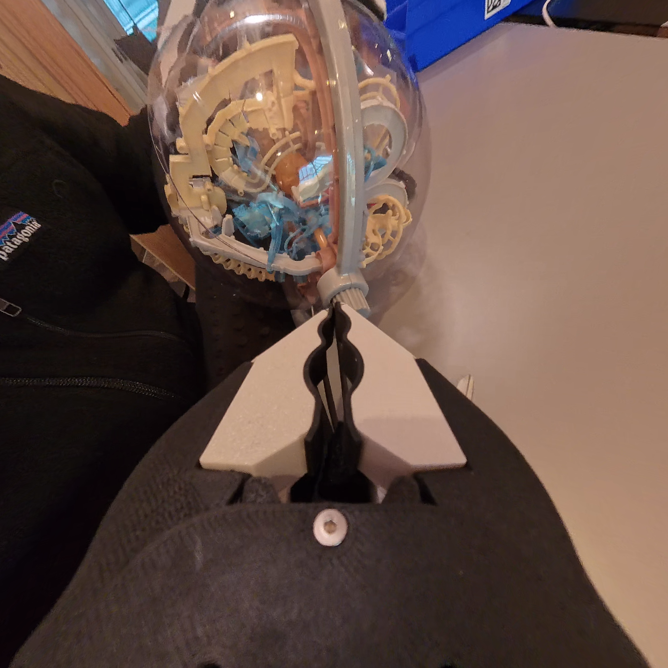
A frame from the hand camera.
- Along the viewing direction, how far away is the point at (146,334)? I need it in cm.
- 22.6 centimetres
- Which is closer to the camera if you compare the point at (614,4) and the point at (29,186)?
- The point at (29,186)
- What's the extra depth of the point at (455,366) beyond the point at (568,567)? I need it in cm.
- 14.8 centimetres
